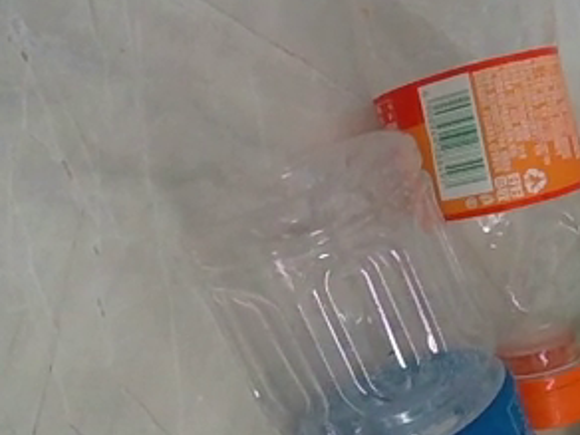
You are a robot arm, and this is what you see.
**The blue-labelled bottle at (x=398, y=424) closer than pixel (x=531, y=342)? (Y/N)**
Y

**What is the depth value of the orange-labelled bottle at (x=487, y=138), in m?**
0.212 m

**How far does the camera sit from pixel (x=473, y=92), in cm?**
21.2 cm

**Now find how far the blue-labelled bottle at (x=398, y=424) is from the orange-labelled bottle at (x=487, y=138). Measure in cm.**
8.1 cm

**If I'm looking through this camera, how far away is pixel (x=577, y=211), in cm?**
22.0 cm

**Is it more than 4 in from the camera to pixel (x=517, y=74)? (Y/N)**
Y

